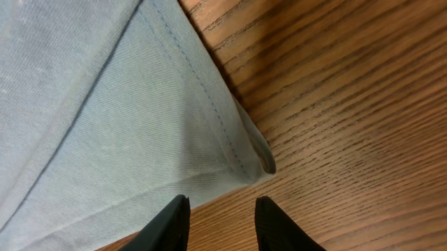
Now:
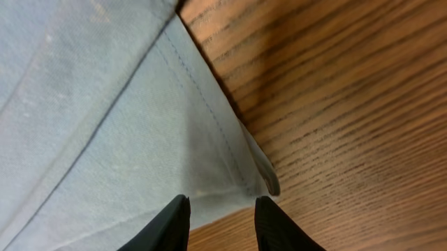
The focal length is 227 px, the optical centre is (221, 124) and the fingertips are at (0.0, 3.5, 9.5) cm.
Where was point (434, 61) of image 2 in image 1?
[441, 26]
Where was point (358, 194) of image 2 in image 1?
[357, 173]
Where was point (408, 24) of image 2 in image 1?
out of view
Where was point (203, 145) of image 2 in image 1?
[194, 120]
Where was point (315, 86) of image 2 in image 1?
[313, 56]
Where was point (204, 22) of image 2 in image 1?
out of view
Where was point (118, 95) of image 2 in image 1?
[102, 68]
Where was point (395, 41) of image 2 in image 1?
[400, 3]
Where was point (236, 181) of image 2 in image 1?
[229, 159]
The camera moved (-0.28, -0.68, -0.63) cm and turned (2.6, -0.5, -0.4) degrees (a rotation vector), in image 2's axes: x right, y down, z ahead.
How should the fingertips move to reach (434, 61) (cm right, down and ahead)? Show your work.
Match in image 1: (441, 26)
Lens distortion: small
Without the rotation = (441, 26) rotated by (-2.6, 0.5, 0.4) degrees = (441, 39)
Disparity in y = 39 − 61 = -22 px
Pixels from centre = 39 − 124 = -85 px
Depth = (focal length × move down − pixels from centre × move ahead) / disparity = (227 × (-0.68) − (-85) × (-0.63)) / (-22) = (-154.36 − 53.55) / (-22) = -207.91 / (-22) = 9.5 cm
Right of the camera = (x − centre x) × depth / focal length = (434 − 221) × 9.5 / 227 = 8.9 cm
Down from the camera = (y − centre y) × depth / focal length = (61 − 124) × 9.5 / 227 = -2.6 cm
From the fingertips = (right, down, depth) − fingertips = (8.9, -2.6, 9.5) − (0.0, 3.5, 9.5) = (8.9, -6.1, 0.0) cm
Would the fingertips close on that exact spot? no
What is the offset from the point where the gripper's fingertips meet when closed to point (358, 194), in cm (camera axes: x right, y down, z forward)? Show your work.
Match in image 1: (357, 173)
Lens distortion: small
Without the rotation = (357, 173) rotated by (-2.6, 0.5, 0.4) degrees = (361, 185)
Disparity in y = 185 − 194 = -9 px, too small to triangulate
Depth ≈ 12.2 cm
Right of the camera = (x − centre x) × depth / focal length = (358 − 221) × 12.2 / 227 = 7.4 cm
Down from the camera = (y − centre y) × depth / focal length = (194 − 124) × 12.2 / 227 = 3.8 cm
From the fingertips = (right, down, depth) − fingertips = (7.4, 3.8, 12.2) − (0.0, 3.5, 9.5) = (7.4, 0.3, 2.7) cm
Would the fingertips close on that exact spot? no
